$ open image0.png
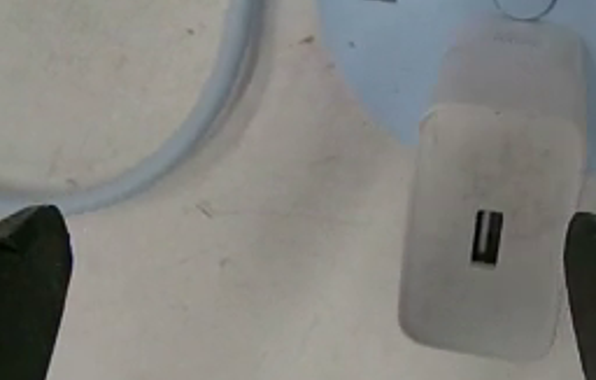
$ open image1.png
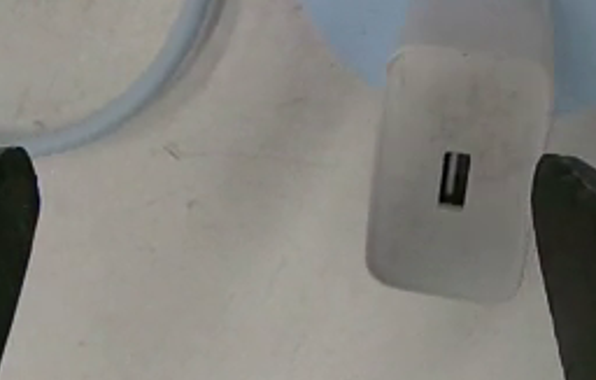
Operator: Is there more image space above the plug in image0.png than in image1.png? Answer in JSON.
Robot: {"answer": "yes"}
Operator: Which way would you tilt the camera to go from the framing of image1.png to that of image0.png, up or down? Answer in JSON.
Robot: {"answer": "up"}
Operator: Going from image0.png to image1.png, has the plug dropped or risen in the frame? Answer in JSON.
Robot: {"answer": "risen"}
